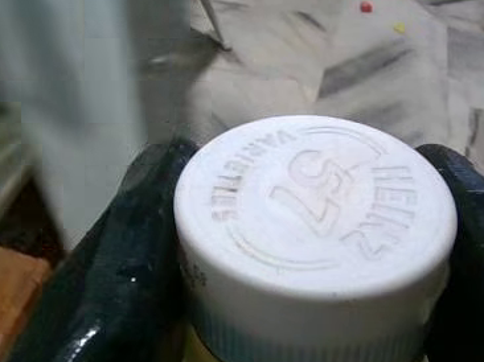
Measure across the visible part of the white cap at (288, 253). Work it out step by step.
Physical size ≈ 3.2 cm
Edges: (181, 259), (451, 245)
Size in the image = sqrt((451 - 181)^2 + (259 - 245)^2) = 270 px
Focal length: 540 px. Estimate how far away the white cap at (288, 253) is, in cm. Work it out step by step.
Distance = focal length * physical size / size in the image = 540 * 3.2 / 270 = 6.4 cm
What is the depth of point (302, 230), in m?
0.064
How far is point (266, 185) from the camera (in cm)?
7.1
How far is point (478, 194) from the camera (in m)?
0.071
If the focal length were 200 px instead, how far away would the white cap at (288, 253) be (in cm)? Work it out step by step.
Distance = focal length * physical size / size in the image = 200 * 3.2 / 270 = 2.4 cm
